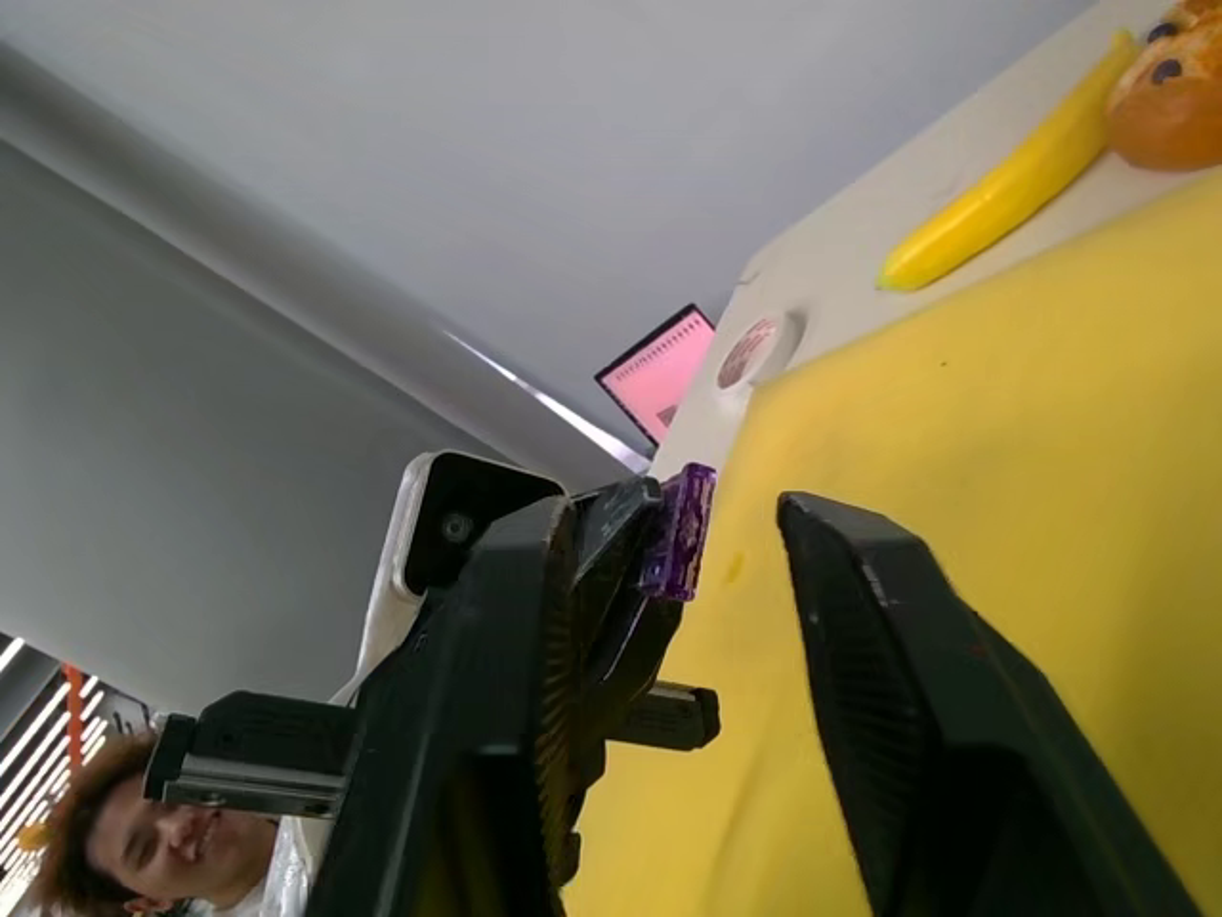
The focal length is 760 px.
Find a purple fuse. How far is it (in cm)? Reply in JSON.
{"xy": [676, 532], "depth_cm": 11.3}
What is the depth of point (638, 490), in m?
0.118
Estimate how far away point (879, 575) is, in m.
0.073
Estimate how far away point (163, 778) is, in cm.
13.6
